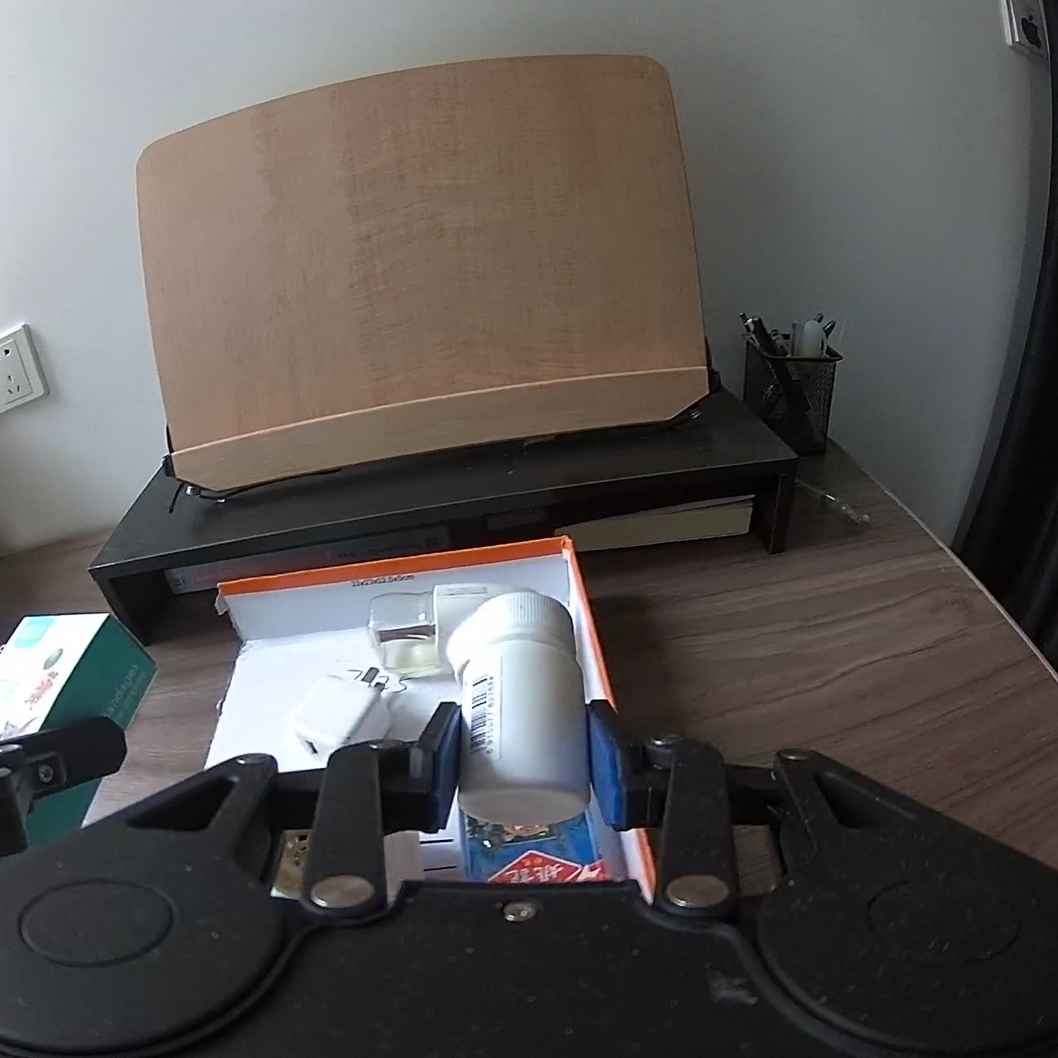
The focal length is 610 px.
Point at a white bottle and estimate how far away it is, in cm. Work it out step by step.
Position in the image: (513, 662)
Endpoints: (464, 713), (582, 703)
Apparent size = √((582 - 464)² + (713 - 703)²) = 118 px
Physical size ≈ 2.6 cm
Distance = focal length · physical size / apparent size = 610 · 2.6 / 118 = 13.4 cm
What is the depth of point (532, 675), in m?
0.132
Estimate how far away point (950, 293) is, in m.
0.498
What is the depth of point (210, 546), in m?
0.350
